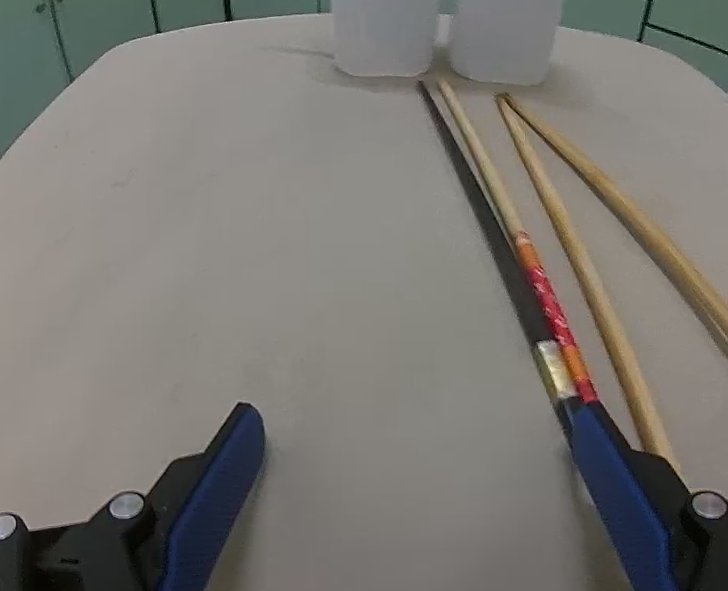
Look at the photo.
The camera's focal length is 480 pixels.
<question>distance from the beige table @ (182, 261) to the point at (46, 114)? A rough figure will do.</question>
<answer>Roughly 24 centimeters in a straight line.</answer>
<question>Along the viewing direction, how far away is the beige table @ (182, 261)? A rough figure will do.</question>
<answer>Roughly 17 centimeters.</answer>
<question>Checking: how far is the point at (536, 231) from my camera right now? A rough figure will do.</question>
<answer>The camera is 18 centimeters from the point at (536, 231).</answer>
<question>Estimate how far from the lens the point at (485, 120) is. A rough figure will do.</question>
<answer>Its depth is about 24 centimeters.</answer>
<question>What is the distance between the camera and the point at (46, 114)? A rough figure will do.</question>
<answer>Its depth is about 29 centimeters.</answer>
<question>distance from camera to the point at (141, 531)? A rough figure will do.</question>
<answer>I'd say 7 centimeters.</answer>
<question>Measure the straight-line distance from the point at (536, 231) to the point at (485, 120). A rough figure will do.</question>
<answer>My estimate is 9 centimeters.</answer>
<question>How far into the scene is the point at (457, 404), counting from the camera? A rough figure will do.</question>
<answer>13 centimeters, roughly.</answer>
